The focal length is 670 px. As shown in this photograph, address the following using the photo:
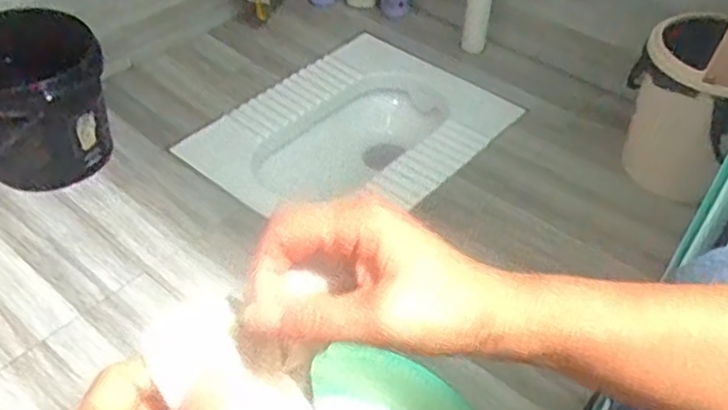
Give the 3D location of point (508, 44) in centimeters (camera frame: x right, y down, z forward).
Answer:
(31.5, -35.0, 146.0)

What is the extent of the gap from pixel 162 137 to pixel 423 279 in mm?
1053

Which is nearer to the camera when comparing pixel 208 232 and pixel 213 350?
pixel 213 350

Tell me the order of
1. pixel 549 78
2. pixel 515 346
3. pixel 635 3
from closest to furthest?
pixel 515 346, pixel 635 3, pixel 549 78

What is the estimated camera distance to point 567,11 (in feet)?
4.478

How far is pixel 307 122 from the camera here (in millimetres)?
1336

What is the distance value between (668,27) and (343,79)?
621mm

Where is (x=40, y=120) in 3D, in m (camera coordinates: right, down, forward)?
(-0.500, -0.131, 1.037)

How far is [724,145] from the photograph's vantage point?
1009 mm

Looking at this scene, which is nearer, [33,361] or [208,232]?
[33,361]

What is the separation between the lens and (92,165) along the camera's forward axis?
1.129m

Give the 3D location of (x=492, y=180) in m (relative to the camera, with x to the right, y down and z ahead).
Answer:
(0.224, -0.042, 1.169)

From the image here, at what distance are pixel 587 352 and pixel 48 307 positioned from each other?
85.8 cm

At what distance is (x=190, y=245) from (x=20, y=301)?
249 mm

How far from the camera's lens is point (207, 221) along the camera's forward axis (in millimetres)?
1091

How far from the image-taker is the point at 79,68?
3.499 feet

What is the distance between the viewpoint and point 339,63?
56.52 inches

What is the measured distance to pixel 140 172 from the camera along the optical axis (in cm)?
116.3

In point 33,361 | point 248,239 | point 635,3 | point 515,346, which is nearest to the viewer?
point 515,346

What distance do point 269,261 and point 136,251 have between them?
791 millimetres

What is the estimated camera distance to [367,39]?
1498 mm

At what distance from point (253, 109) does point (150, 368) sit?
1.058 m

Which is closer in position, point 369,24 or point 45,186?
point 45,186
